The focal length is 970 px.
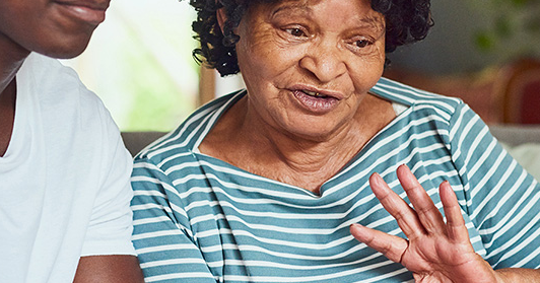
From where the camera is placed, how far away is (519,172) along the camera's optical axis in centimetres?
139

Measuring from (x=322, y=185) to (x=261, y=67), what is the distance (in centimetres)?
20

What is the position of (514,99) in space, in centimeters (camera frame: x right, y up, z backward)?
(109, 19, -428)

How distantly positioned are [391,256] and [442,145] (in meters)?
0.24

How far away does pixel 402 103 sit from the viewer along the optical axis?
4.74 feet

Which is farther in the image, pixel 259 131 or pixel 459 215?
pixel 259 131

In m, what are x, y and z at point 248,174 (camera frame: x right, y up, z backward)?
(-0.03, -0.05, -1.35)

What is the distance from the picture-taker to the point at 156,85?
18.6 ft

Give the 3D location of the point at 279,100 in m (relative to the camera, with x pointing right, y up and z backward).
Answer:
(0.01, 0.05, -1.30)

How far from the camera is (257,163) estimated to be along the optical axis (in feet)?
4.52

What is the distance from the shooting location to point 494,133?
2.07 m

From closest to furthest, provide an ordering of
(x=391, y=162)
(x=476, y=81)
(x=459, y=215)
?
(x=459, y=215) → (x=391, y=162) → (x=476, y=81)

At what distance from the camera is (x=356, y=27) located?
1.28m

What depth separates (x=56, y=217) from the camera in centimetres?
117

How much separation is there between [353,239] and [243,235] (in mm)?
155

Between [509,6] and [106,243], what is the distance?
4.09m

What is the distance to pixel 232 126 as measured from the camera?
144 cm

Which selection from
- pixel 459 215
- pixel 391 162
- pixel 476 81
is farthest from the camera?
pixel 476 81

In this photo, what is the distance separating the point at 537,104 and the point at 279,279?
327cm

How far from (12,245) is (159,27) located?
4.55 m

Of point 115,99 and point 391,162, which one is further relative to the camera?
point 115,99

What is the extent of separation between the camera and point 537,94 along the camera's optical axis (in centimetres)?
434
